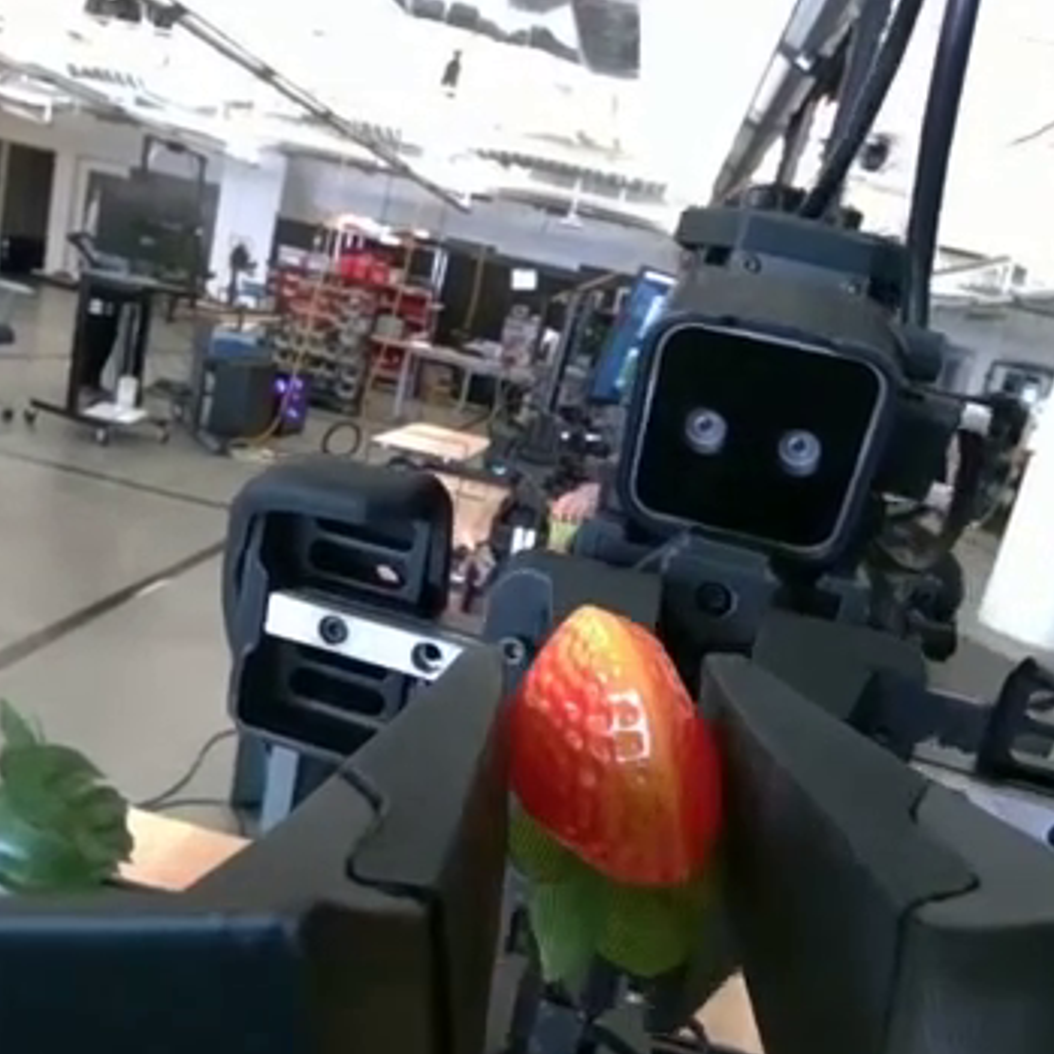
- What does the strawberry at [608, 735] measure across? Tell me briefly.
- My estimate is 0.9 in.
